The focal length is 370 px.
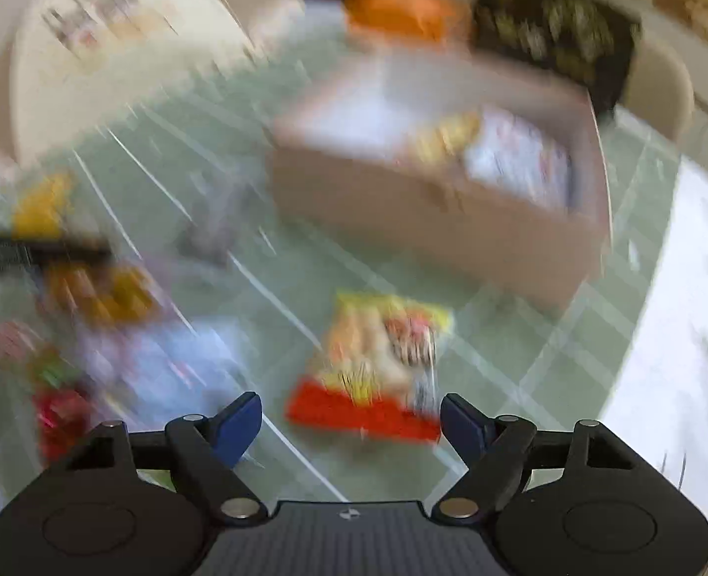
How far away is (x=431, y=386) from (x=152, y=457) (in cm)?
12.6

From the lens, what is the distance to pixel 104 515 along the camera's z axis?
4.2cm

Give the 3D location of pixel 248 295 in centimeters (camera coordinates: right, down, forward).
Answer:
(-6.2, 0.4, 21.3)

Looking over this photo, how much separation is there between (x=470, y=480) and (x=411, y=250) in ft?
0.581

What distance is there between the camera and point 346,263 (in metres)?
0.224

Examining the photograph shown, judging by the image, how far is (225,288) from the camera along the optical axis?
0.216 metres

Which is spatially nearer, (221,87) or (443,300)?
(443,300)

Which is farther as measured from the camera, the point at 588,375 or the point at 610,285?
the point at 610,285

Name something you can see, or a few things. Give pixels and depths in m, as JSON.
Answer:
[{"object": "pink box", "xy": [424, 215], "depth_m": 0.200}]

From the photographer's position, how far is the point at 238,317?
0.205m

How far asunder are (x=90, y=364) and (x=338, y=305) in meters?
0.162

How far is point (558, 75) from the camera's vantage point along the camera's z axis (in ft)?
1.157

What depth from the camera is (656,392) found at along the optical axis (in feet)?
0.556

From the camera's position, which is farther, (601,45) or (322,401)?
(601,45)

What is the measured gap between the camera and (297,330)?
0.655ft

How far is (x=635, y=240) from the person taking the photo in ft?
0.789

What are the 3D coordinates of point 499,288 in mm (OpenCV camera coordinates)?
(88, -1, 213)

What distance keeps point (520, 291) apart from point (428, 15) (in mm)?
375
